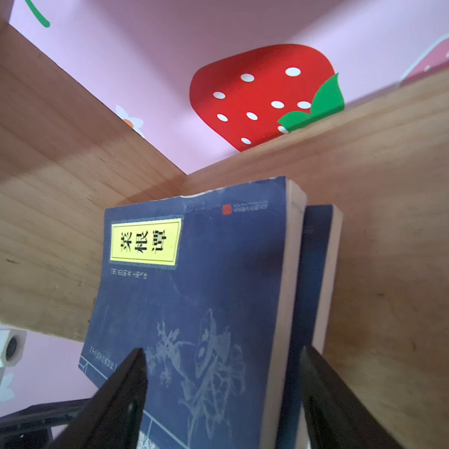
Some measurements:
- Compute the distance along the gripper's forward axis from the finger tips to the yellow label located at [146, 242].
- 9.9 cm
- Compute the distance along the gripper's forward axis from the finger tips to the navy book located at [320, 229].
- 4.5 cm
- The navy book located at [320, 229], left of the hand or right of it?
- right
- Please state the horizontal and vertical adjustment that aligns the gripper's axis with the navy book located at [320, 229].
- right: 4.6 cm, then up: 3.0 cm
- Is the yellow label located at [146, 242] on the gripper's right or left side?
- left
